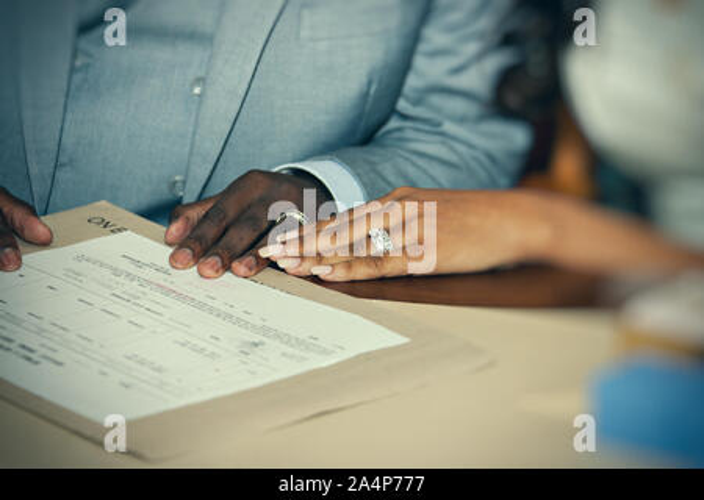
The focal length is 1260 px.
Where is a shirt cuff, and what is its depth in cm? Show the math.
Pixel: (332, 180)
Opposite edges: (279, 166), (365, 199)
Span in the image = sqrt((365 - 279)^2 + (199 - 166)^2) = 92 px
True span: about 6.0 cm
Depth = focal length * true span / span in the image = 1260 * 6.0 / 92 = 82.2 cm
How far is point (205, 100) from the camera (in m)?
0.861
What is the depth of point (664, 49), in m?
0.623
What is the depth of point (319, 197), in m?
0.811
